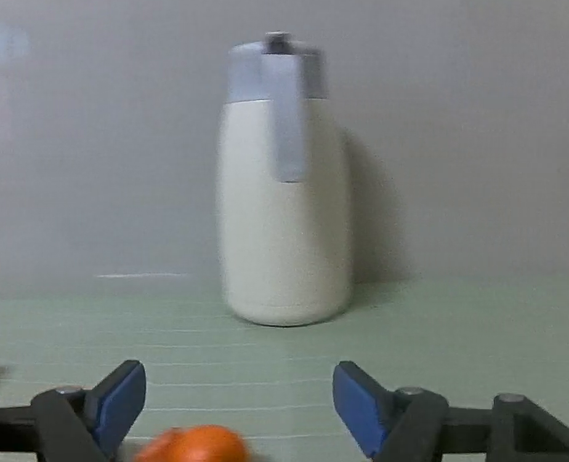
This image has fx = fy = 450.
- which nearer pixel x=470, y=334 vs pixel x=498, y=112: pixel x=470, y=334
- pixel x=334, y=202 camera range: 42.4 cm
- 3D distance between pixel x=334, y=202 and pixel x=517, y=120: 30.5 cm
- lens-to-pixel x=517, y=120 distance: 53.2 cm
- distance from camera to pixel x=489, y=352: 35.7 cm
